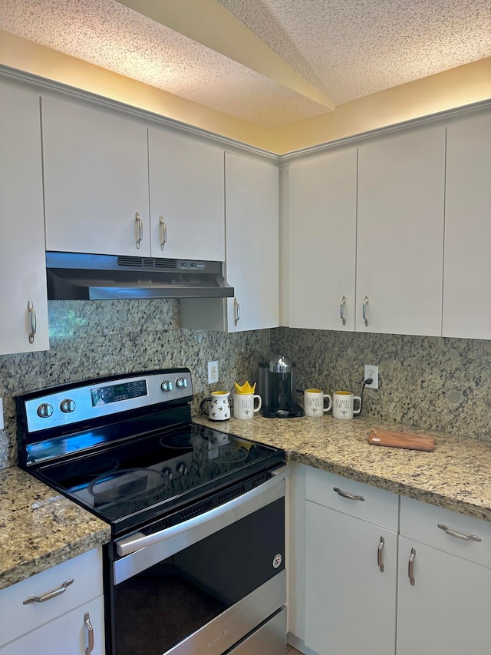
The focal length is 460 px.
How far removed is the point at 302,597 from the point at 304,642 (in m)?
0.19

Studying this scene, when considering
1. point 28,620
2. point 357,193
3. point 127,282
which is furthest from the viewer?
point 357,193

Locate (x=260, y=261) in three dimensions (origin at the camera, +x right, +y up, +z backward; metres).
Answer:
(0.07, 0.32, -2.24)

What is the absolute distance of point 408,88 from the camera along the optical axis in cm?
207

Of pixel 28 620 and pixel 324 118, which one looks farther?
pixel 324 118

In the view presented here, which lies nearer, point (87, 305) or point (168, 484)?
point (168, 484)

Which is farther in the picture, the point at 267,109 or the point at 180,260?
the point at 267,109

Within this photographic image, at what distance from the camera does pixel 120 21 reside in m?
1.49

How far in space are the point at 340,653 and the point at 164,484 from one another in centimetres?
100

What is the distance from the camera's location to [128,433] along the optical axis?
6.46ft

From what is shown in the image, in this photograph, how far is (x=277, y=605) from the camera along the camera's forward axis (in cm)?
185

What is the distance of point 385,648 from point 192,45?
2283mm

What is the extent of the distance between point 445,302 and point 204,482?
113 centimetres

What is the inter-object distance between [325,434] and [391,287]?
706 millimetres

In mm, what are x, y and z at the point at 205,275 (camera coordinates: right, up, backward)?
(-177, 229, -2002)

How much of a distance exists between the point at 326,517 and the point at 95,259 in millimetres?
1313

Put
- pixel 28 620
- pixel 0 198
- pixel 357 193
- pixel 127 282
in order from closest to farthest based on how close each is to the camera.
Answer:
pixel 28 620, pixel 0 198, pixel 127 282, pixel 357 193

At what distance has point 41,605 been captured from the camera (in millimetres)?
1169

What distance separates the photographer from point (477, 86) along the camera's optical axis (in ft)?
6.16

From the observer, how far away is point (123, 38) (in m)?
1.59

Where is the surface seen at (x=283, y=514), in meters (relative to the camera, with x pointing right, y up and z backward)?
(0.16, -0.76, -1.87)

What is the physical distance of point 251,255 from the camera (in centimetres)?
220

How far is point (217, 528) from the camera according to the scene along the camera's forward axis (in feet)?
5.12
